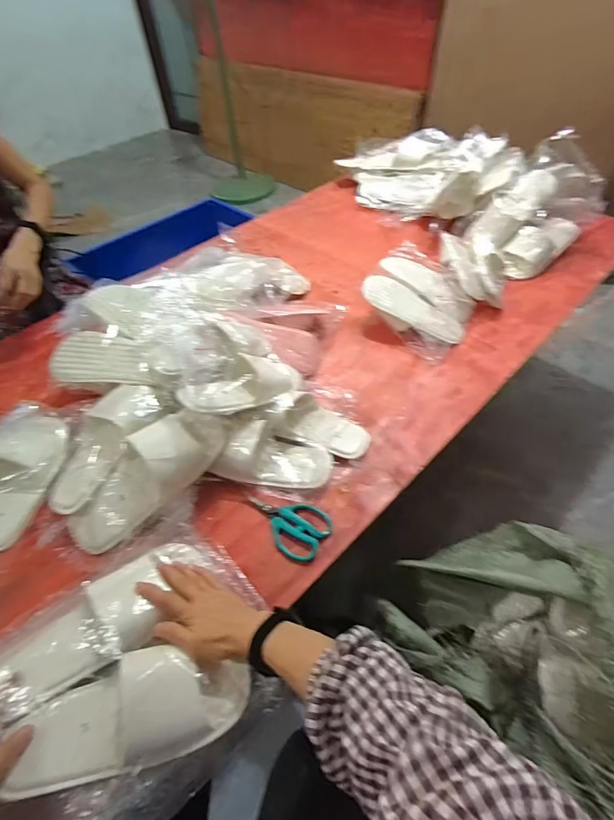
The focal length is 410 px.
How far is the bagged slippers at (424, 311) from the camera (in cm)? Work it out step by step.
Edges: (379, 261), (460, 343)
Actual size ≈ 25.6 cm
Size in pixels = √((460 - 379)² + (343 - 261)²) = 115 px
Depth = focal length · actual size / size in pixels = 410 · 25.6 / 115 = 91.3 cm
